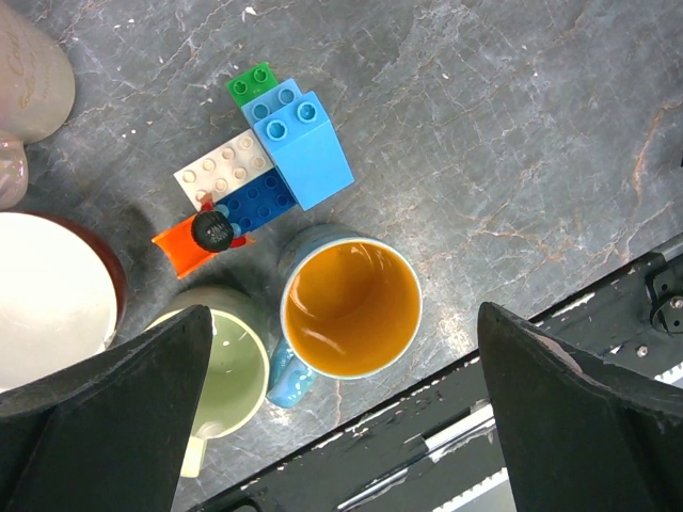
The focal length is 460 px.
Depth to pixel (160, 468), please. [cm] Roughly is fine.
11 cm
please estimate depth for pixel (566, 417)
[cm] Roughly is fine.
9 cm
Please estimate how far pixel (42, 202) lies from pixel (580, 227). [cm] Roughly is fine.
44 cm
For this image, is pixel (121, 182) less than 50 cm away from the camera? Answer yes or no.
yes
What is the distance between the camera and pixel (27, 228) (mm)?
275 mm
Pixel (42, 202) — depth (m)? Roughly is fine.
0.34 m
